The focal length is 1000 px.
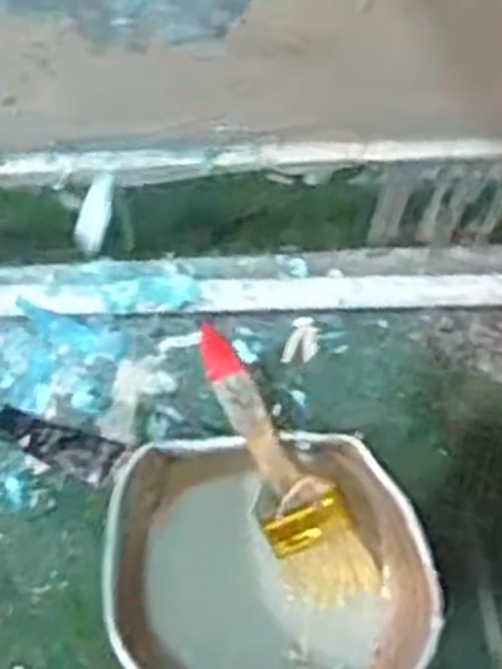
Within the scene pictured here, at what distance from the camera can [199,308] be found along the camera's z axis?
0.666 meters

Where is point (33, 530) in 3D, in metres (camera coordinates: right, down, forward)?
(-0.132, 0.118, 0.609)

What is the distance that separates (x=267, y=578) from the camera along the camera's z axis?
1.975 feet

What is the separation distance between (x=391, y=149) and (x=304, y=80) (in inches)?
3.49

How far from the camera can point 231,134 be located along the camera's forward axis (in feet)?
1.943

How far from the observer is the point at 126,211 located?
64.0 cm

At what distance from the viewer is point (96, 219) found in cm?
59.6

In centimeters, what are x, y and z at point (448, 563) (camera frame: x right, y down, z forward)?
(11.5, 13.4, 61.4)

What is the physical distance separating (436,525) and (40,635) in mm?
243

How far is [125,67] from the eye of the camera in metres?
0.529

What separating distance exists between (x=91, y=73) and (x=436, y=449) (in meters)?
0.318

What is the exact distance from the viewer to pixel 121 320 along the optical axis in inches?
26.61

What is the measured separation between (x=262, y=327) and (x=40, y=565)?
0.685 ft

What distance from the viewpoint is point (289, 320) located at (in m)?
0.678

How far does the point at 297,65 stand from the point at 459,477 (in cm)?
27.7

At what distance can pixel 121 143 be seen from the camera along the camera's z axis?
59.1 cm

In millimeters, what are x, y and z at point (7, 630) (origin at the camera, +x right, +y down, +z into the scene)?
(-140, 168, 580)

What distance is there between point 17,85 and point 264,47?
0.138m
